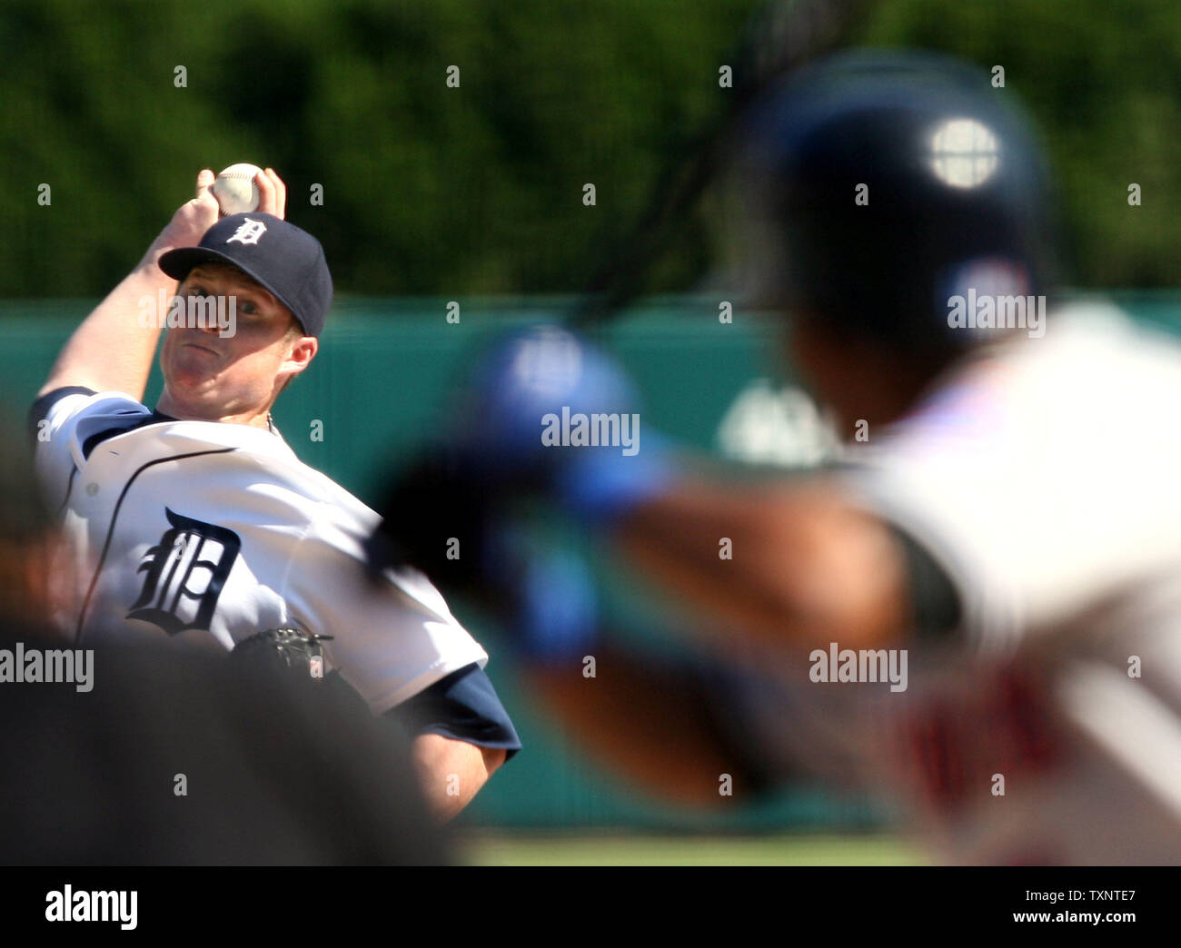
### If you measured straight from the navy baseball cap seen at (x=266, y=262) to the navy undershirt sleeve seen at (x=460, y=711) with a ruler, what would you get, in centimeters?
Around 67.8 cm.

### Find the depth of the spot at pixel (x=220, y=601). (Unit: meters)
3.053 m, roughly.

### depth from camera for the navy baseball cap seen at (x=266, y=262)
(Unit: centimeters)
It's 316.9 cm away.

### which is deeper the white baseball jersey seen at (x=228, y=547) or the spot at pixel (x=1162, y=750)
The white baseball jersey seen at (x=228, y=547) is further.

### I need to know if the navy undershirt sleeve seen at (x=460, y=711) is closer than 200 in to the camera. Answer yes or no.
yes

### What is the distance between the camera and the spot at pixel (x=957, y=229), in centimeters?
267.7 cm from the camera.

